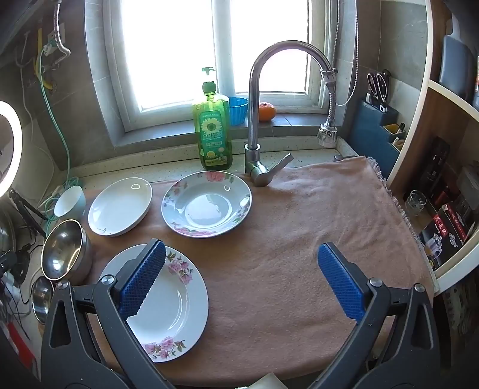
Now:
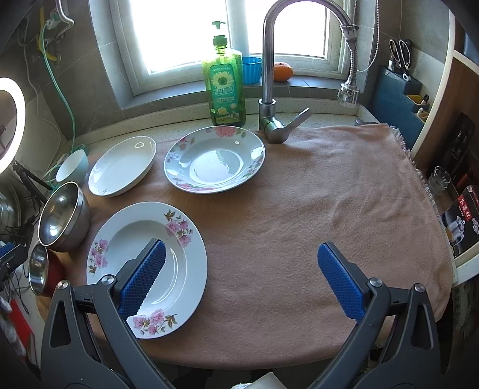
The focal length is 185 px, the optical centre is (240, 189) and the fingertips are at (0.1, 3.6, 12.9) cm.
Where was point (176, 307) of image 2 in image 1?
[183, 334]
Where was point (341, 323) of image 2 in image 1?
[327, 338]
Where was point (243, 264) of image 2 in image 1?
[237, 296]
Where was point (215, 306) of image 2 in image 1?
[216, 332]
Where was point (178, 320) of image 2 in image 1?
[186, 345]
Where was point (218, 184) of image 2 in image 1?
[212, 228]
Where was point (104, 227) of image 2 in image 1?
[110, 266]
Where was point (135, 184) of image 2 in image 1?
[135, 225]
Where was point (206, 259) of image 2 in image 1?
[207, 294]
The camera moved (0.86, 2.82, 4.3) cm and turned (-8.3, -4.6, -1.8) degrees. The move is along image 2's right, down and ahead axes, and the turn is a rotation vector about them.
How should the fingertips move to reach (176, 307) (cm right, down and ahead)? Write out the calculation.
Match in image 1: (183, 334)
Lens distortion: too large to triangulate
Depth by eye ≈ 17.7 cm
Right of the camera ≈ -7.6 cm
Down from the camera ≈ 14.0 cm
From the fingertips = (right, down, depth) - fingertips = (-7.6, 14.0, 17.7) - (0.1, 3.6, 12.9) = (-7.7, 10.4, 4.8) cm
Between the fingers? no
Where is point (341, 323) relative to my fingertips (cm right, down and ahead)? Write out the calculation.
Match in image 1: (327, 338)
Lens distortion: too large to triangulate
Depth by eye ≈ 16.5 cm
Right of the camera ≈ 13.1 cm
Down from the camera ≈ 17.5 cm
From the fingertips = (right, down, depth) - fingertips = (13.1, 17.5, 16.5) - (0.1, 3.6, 12.9) = (13.0, 13.9, 3.6) cm
Between the fingers? no
